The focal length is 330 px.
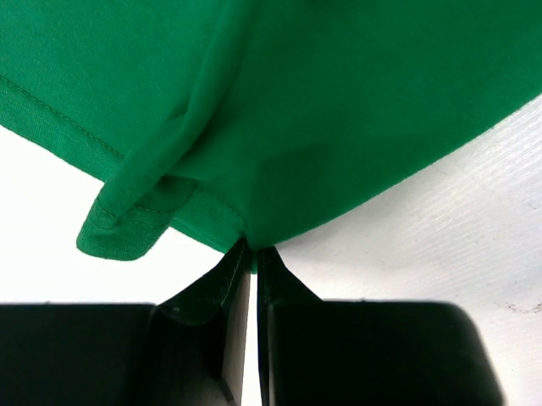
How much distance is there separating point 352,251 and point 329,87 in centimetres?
7.1

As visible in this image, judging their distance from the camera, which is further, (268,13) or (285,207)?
(285,207)

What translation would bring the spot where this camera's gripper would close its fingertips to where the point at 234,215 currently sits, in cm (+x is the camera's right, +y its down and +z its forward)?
(-0.8, -1.4, -1.3)

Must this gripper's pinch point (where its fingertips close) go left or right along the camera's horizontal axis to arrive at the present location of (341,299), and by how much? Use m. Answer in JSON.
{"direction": "right", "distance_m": 0.042}

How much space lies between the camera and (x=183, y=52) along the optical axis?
97mm

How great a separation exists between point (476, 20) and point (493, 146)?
3.8cm

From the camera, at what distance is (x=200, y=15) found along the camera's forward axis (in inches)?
3.52

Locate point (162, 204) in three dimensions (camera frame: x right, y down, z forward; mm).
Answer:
(-42, -2, 131)

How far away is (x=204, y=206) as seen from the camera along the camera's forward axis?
0.136m

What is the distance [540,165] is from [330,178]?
0.209 feet

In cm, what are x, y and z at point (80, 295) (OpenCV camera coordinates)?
(-12.3, 5.7, 21.4)

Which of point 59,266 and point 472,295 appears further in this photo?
point 59,266

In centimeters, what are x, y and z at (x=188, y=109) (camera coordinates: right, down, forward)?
(-2.6, -3.3, 10.9)

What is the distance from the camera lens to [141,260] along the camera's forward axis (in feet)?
0.571

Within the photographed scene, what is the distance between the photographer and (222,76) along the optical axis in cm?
9.9

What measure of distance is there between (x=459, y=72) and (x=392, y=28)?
0.022m

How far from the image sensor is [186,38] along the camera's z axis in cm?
9.4

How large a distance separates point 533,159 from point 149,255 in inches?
6.41

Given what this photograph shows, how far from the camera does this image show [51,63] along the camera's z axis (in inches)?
4.21

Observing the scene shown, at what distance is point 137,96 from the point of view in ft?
0.361

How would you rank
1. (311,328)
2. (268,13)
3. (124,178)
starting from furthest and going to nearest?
(124,178), (268,13), (311,328)

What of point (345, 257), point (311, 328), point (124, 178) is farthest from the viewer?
point (345, 257)

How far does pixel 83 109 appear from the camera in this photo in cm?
11.7

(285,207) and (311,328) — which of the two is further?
(285,207)

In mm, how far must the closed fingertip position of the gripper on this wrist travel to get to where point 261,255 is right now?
28

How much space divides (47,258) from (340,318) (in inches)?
8.21

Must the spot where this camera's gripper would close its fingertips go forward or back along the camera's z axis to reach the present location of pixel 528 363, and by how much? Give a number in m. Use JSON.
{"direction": "forward", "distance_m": 0.021}
